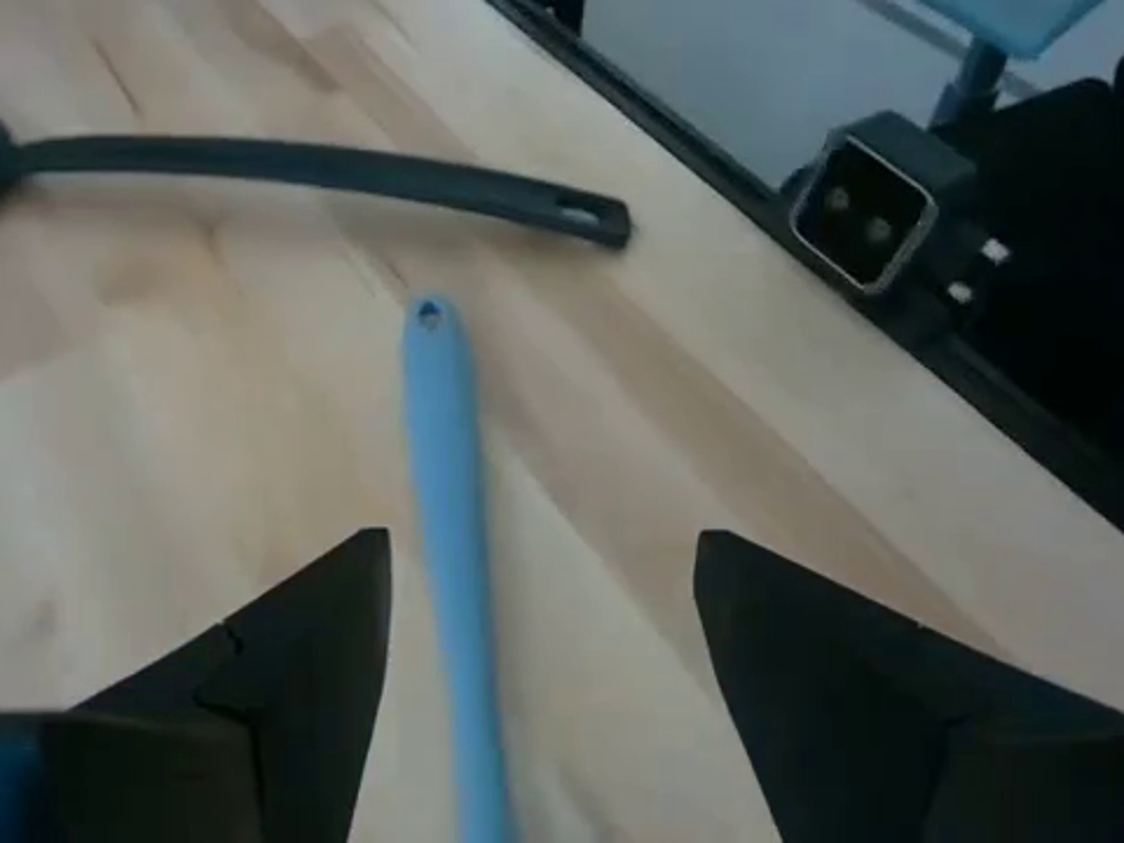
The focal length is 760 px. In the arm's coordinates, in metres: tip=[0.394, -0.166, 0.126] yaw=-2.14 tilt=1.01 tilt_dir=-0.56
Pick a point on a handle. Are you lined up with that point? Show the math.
Handle: pixel (441, 478)
Spot straight below the gripper: (524, 761)
Offset right in the picture ≈ -0.023 m
Offset up in the picture ≈ 0.079 m
Picture right, in the arm's axes = (cos(yaw), sin(yaw)) = (cos(-2.14), sin(-2.14)) = (-0.539, -0.842)
Picture up, in the arm's axes = (-sin(yaw), cos(yaw)) = (0.842, -0.539)
Move = offset right × picture right + offset up × picture up = -0.023 × (-0.539, -0.842) + 0.079 × (0.842, -0.539) = (0.079, -0.023) m
New position = tip + move = (0.394, -0.166) + (0.079, -0.023) = (0.473, -0.189) m
Distance to move = √(0.079² + (-0.023)²) = 0.082 m
Lined up (within 0.02 m)? 0.082 ≥ 0.02, so no
